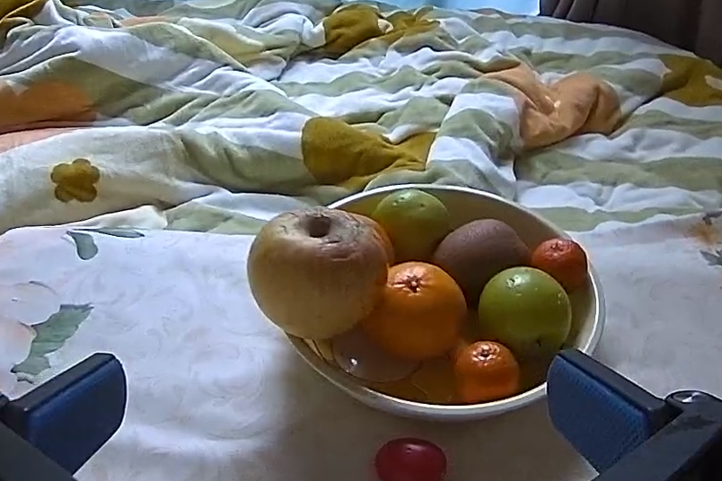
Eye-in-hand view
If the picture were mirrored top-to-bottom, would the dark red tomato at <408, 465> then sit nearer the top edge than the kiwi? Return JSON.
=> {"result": "yes"}
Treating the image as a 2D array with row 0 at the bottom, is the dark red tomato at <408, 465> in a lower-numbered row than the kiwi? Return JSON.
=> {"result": "yes"}
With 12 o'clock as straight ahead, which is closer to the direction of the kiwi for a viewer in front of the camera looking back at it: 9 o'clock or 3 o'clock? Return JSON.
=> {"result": "9 o'clock"}
